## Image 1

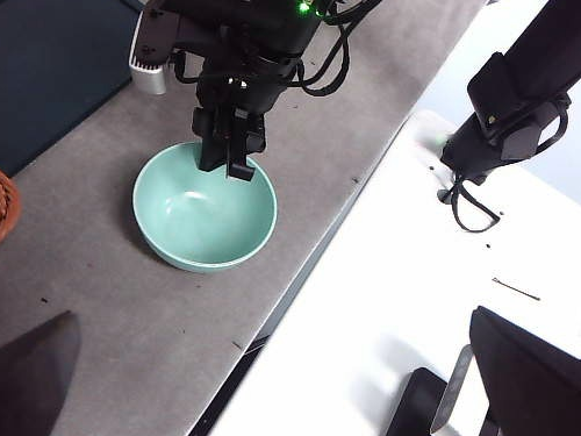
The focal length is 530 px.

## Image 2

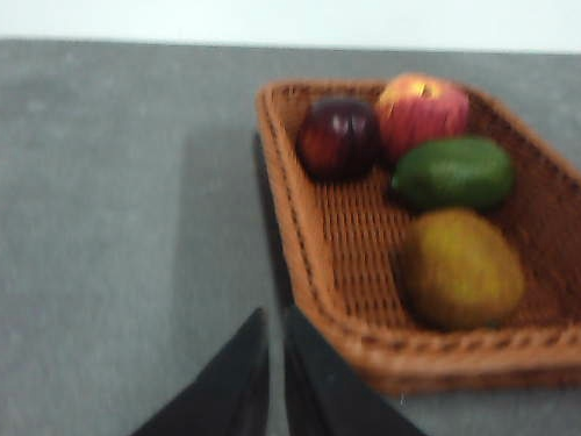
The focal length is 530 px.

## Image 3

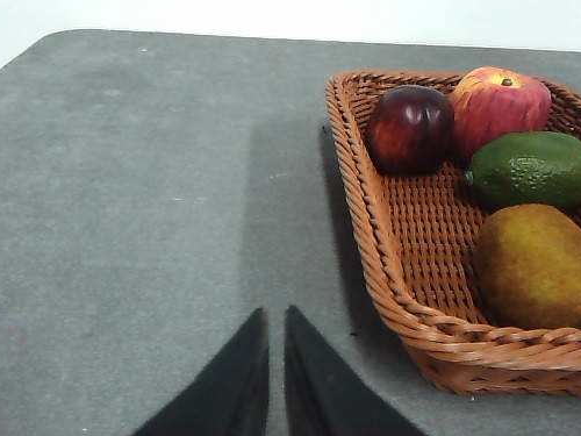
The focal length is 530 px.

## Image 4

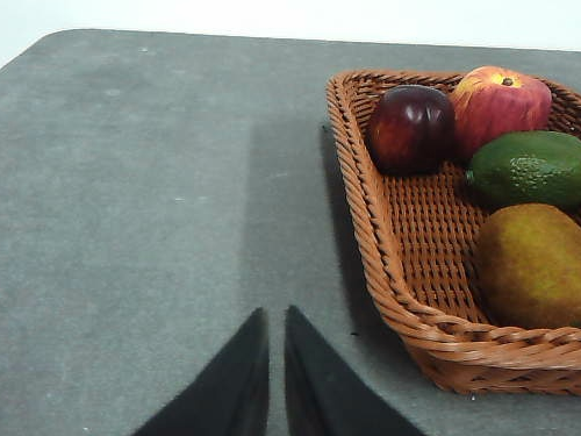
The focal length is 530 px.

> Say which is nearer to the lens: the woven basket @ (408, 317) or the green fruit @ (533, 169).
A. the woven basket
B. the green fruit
A
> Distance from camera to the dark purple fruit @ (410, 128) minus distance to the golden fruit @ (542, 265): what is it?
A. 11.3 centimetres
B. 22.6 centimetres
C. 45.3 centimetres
A
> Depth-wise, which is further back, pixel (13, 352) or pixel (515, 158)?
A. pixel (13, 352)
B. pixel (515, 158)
B
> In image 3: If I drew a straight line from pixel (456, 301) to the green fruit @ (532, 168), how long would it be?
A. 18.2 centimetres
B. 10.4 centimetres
B
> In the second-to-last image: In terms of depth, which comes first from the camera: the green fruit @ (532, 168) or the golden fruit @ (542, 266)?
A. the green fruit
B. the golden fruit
B
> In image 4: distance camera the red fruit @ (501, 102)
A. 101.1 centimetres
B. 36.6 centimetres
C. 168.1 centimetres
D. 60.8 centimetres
B
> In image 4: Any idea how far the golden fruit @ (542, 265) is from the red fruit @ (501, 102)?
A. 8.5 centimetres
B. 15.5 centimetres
B
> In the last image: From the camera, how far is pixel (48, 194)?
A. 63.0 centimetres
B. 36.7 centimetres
B
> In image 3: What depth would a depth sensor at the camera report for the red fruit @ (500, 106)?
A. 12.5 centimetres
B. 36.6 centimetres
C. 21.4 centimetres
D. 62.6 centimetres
B
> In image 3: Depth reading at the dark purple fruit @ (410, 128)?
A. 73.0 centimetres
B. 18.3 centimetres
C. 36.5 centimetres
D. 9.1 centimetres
C
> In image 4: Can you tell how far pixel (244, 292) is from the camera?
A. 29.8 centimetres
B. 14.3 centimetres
A
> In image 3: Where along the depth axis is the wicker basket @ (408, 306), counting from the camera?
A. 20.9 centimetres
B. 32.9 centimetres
A
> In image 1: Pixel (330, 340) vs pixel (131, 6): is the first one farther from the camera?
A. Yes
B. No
B
